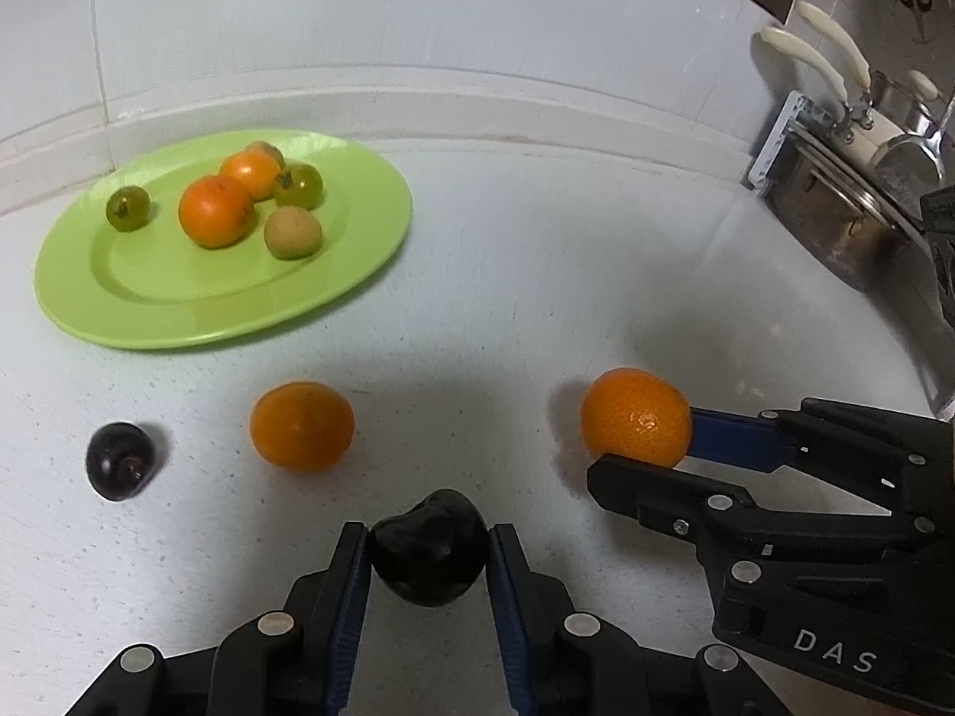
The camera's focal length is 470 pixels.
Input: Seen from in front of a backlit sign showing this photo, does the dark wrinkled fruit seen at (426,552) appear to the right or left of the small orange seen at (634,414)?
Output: left
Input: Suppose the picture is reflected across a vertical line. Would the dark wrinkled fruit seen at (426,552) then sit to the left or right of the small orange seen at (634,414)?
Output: right
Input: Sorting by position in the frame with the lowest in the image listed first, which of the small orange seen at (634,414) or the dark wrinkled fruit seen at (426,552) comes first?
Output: the dark wrinkled fruit
